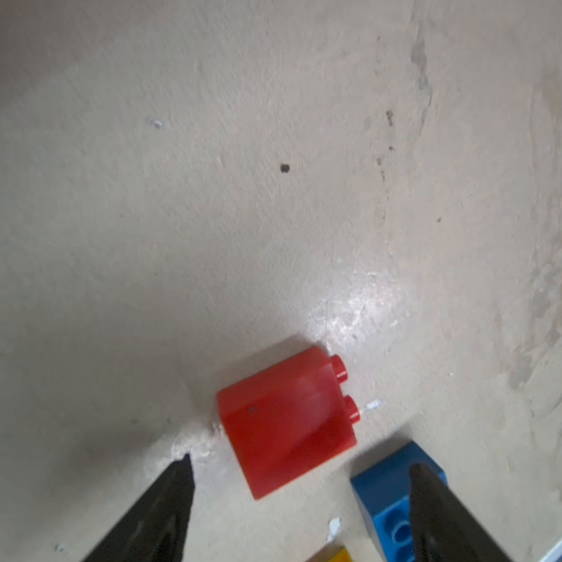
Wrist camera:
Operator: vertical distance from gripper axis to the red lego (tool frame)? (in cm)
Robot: 0.7 cm up.
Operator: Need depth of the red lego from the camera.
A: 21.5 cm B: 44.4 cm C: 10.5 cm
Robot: C
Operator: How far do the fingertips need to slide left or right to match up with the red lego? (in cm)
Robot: 0.4 cm left.
